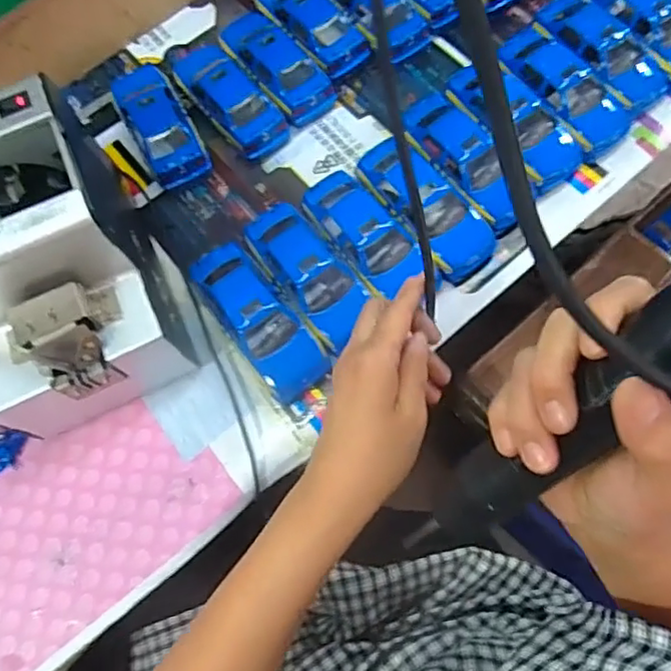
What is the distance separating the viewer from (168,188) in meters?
0.516

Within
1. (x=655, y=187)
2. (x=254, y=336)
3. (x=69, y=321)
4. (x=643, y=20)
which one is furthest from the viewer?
(x=655, y=187)

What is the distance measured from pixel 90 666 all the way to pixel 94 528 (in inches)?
11.85

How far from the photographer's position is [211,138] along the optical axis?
530 mm

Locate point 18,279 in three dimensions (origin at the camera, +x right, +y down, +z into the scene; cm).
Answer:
(-19.6, -3.5, 38.1)

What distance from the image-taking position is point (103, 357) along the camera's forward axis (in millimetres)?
393

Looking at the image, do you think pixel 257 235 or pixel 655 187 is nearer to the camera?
pixel 257 235

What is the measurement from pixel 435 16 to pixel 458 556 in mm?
469

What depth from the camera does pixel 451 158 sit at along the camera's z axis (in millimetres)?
469

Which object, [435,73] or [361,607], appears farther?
[435,73]

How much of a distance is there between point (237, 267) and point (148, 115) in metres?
0.159

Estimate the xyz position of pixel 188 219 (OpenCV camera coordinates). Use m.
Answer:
(-0.124, -0.099, 0.511)

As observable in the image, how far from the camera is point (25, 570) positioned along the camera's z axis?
0.433 metres

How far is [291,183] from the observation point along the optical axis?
0.511 metres

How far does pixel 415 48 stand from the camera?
0.521 m

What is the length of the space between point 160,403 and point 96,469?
2.54 inches

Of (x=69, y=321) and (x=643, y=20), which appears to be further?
(x=643, y=20)

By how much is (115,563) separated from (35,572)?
0.056 m

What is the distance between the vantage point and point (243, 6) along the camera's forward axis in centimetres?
57.8

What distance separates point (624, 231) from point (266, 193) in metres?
0.534

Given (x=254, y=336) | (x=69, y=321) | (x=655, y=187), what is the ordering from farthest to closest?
1. (x=655, y=187)
2. (x=254, y=336)
3. (x=69, y=321)

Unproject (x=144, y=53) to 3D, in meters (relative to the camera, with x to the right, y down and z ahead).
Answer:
(-0.183, -0.273, 0.579)

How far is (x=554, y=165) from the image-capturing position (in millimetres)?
481
